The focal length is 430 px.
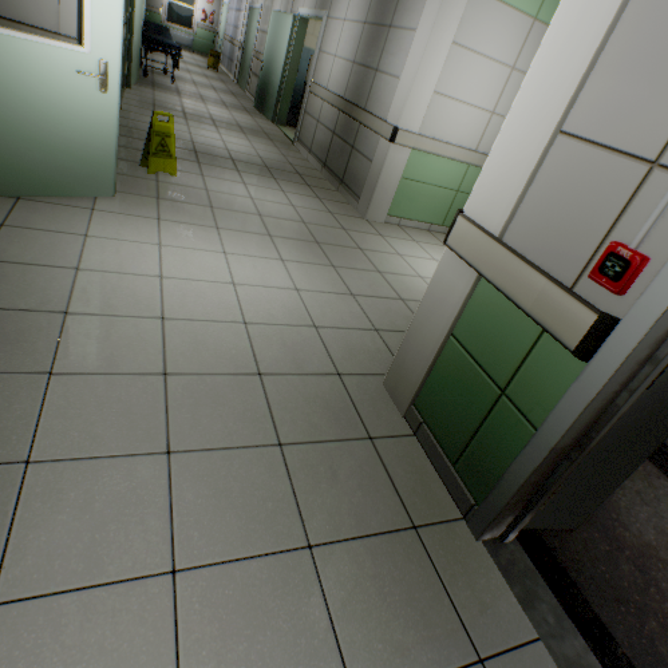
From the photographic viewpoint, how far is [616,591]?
6.47 ft

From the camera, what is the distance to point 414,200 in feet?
18.3

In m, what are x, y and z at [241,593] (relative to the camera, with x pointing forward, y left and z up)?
(1.50, 0.32, -0.88)

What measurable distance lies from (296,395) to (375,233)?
3232mm

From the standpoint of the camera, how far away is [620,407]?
1.54 metres

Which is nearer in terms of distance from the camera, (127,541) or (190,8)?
(127,541)

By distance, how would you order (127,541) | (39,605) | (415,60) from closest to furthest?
(39,605) → (127,541) → (415,60)

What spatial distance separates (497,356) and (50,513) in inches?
72.5

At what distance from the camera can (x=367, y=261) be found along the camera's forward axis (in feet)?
14.1

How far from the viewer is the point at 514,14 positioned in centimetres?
455

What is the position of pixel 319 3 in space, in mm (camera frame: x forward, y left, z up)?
(7266, 258, 5801)

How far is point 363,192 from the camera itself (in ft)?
18.1

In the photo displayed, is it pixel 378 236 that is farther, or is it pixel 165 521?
pixel 378 236

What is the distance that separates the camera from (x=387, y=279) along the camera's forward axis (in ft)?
13.4

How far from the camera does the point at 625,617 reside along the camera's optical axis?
6.16 feet

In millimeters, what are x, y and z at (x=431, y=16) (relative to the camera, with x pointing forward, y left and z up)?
(4333, -1019, 3314)

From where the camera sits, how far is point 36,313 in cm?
229

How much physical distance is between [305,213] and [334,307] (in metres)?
2.06

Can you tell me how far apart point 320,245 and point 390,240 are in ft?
3.80

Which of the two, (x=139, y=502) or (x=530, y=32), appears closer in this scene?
(x=139, y=502)

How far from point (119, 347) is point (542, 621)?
2.30 meters

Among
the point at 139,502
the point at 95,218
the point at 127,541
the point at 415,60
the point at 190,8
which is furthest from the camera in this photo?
the point at 190,8

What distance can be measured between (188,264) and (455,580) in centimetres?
262
